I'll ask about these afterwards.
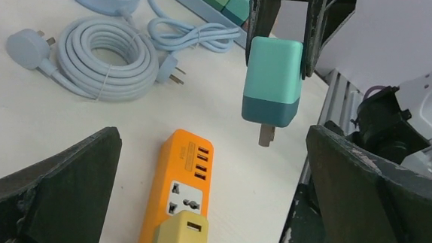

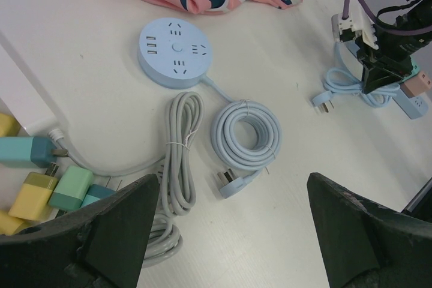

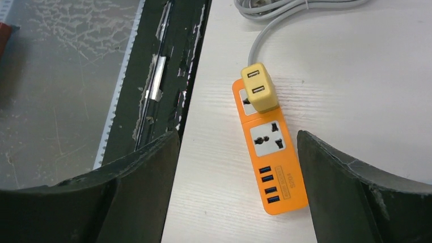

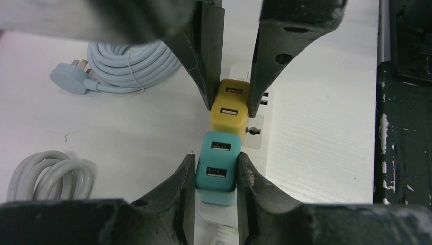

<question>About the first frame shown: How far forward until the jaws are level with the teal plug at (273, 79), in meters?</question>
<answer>Approx. 0.030 m</answer>
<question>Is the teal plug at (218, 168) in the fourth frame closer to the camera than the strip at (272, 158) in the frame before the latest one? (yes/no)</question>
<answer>Yes</answer>
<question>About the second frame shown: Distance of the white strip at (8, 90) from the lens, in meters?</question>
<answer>Approx. 0.267 m</answer>
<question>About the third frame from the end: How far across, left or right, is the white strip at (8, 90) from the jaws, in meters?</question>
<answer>0.235 m to the left</answer>
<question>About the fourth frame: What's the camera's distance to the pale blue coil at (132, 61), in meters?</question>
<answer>Approx. 0.225 m</answer>
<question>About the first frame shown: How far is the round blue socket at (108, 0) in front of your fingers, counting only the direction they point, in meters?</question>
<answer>Approx. 0.273 m</answer>
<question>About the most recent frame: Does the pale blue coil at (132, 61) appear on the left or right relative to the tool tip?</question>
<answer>Left</answer>
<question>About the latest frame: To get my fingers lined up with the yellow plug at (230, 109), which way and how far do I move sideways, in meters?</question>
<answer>0.010 m to the right</answer>
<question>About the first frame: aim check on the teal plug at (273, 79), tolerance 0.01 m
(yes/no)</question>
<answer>No</answer>
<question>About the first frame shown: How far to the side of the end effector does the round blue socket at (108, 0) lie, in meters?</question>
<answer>0.134 m to the left</answer>
